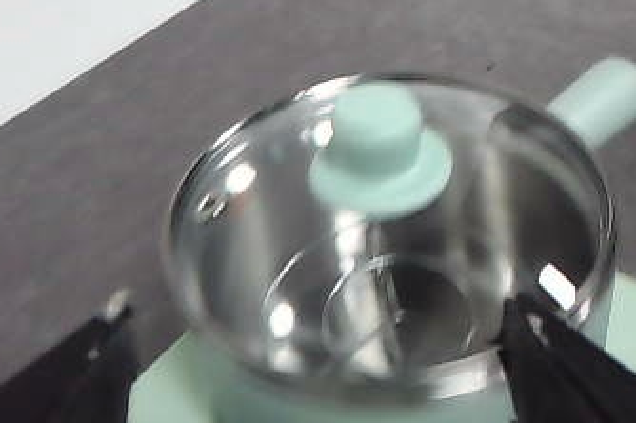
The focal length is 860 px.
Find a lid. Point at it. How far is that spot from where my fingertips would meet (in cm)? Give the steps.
Where the fingertips would meet: at (325, 327), depth: about 12.3 cm
Lid: at (311, 269), depth: about 36.4 cm
Ahead = object depth - fingertip depth = 36.4 - 12.3 = 24.1 cm
Right of the fingertips: about -0.4 cm
Down from the fingertips: about 3.4 cm
Distance = sqrt(ahead^2 + right^2 + down^2) = sqrt(24.1^2 + (-0.4)^2 + 3.4^2) = 24.3 cm
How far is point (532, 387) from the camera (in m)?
0.106
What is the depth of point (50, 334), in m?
0.478
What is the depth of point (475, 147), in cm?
35.7
